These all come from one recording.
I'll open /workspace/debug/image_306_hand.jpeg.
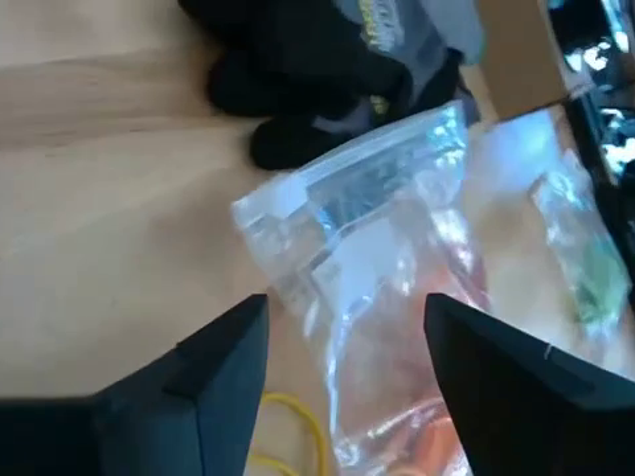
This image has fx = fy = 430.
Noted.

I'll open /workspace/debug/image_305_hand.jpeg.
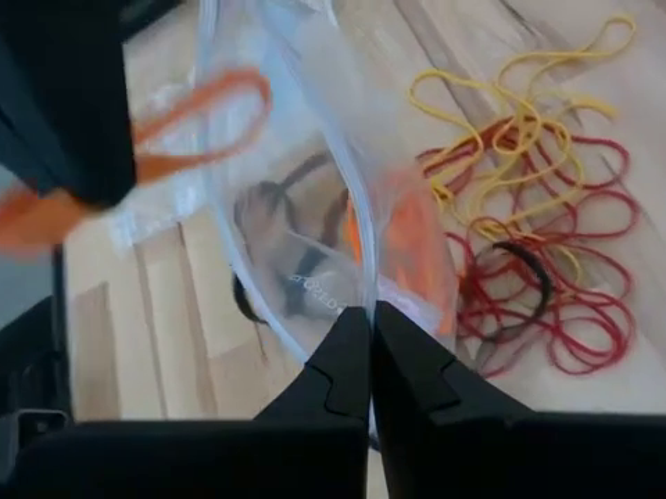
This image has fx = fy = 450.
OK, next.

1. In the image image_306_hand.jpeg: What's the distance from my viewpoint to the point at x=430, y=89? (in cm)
24.1
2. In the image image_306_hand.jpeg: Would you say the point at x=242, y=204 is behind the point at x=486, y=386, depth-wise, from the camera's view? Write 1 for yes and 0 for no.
1
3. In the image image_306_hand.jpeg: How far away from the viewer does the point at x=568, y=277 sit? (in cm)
39.2
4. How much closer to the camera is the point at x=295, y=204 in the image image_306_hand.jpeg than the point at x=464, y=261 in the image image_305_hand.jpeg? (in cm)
16.6
